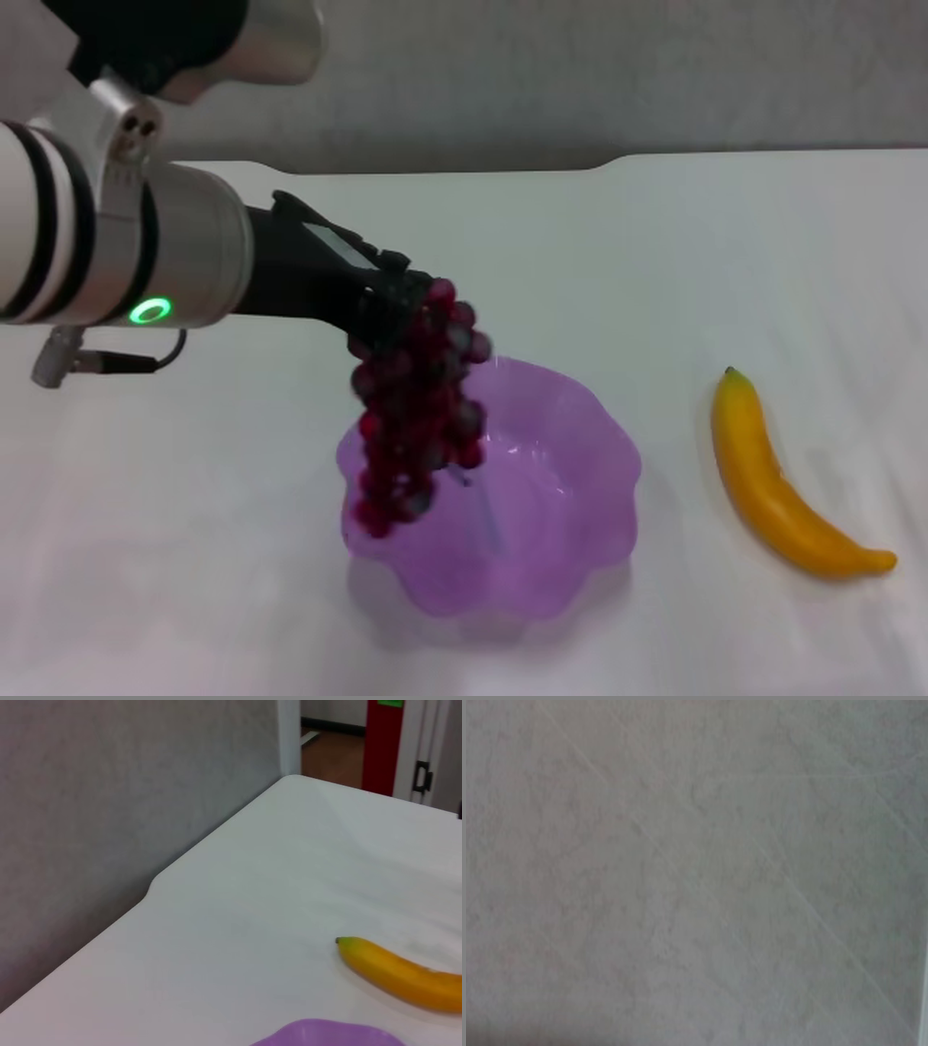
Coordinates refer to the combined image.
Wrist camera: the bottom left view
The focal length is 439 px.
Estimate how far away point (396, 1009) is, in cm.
48.4
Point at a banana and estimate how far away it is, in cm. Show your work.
Pixel: (404, 977)
Edge pixels: (392, 994), (405, 958)
Span in the image = √((405 - 392)² + (994 - 958)²) = 38 px
Actual span ≈ 4.3 cm
Distance = focal length × actual span / span in the image = 439 × 4.3 / 38 = 49.7 cm
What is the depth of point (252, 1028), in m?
0.49
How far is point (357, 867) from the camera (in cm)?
67.1
